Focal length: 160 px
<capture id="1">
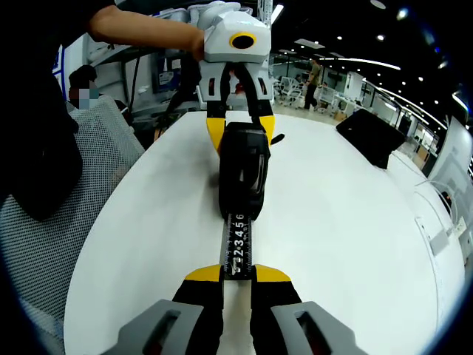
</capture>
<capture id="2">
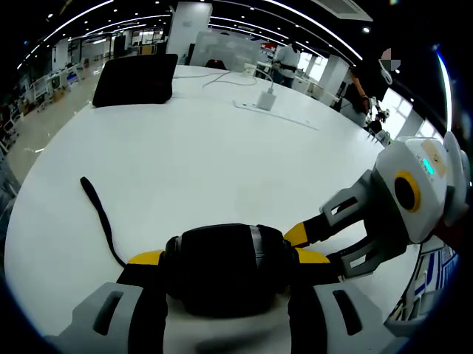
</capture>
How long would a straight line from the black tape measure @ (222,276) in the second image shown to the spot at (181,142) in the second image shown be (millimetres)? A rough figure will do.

231

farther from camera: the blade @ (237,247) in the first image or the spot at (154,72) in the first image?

spot at (154,72) in the first image

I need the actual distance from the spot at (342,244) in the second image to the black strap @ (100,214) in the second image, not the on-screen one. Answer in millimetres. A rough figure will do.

343

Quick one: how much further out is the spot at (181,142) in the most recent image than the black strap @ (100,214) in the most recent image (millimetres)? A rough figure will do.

118

